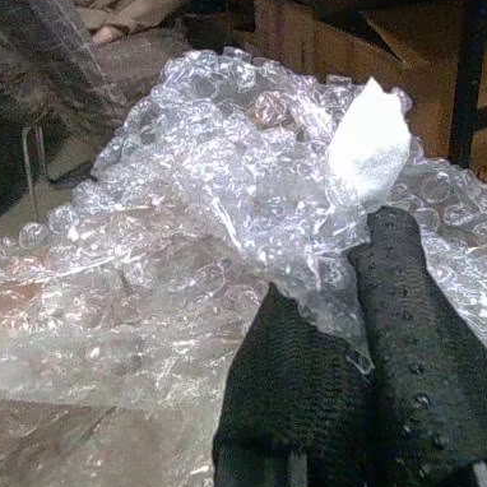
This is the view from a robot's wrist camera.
The small white scrap at 370,140 sits 0.09 m from the camera.
